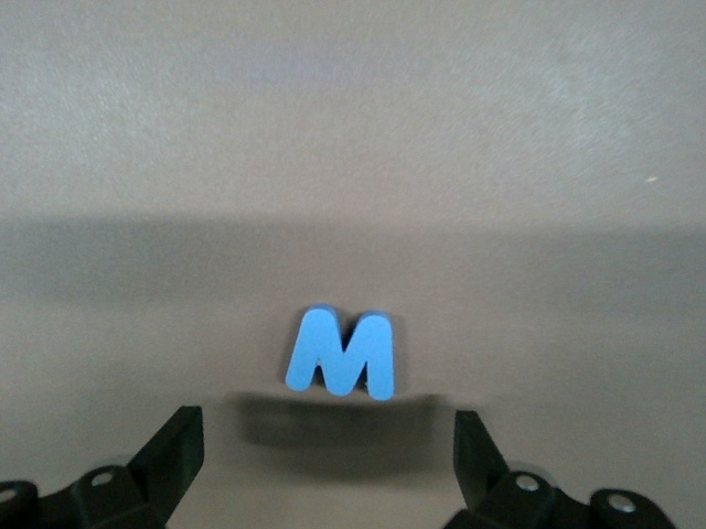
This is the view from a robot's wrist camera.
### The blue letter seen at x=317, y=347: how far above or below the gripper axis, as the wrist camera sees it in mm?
38 mm up relative to the gripper axis.

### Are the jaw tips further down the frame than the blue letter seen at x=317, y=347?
Yes.

